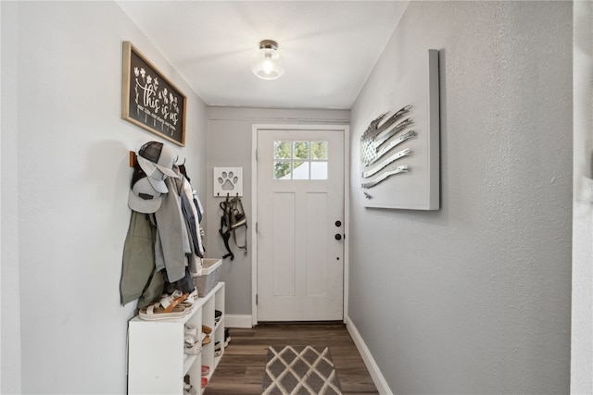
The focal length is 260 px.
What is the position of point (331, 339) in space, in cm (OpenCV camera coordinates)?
(32, 133, 241)

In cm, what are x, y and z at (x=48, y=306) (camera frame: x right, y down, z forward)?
(-88, 39, 92)

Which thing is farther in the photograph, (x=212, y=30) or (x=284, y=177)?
(x=284, y=177)

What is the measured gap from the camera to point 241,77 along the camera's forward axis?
2.06 meters

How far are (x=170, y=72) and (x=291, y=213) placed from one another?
5.31 feet

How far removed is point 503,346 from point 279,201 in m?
2.17

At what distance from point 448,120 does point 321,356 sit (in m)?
2.02

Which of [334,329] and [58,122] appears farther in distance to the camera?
[334,329]

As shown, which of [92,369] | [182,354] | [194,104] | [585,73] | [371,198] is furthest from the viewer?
[194,104]

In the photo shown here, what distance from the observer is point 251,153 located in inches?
106

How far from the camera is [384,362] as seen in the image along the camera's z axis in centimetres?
165

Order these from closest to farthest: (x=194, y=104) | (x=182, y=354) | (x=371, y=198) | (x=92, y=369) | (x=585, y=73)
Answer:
(x=585, y=73)
(x=92, y=369)
(x=182, y=354)
(x=371, y=198)
(x=194, y=104)

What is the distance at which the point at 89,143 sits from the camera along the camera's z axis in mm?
1110

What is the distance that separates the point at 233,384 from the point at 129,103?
194cm

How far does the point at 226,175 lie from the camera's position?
2684mm

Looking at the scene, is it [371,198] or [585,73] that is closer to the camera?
[585,73]

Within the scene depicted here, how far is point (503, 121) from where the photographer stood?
2.36ft

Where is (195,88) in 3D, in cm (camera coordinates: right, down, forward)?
(-89, -97, 229)

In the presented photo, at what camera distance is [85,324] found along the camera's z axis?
1.09 m

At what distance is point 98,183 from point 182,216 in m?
0.46

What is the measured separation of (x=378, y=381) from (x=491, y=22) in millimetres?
1998

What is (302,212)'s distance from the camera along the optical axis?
2.73 m

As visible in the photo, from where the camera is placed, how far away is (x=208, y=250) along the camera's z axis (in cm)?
264
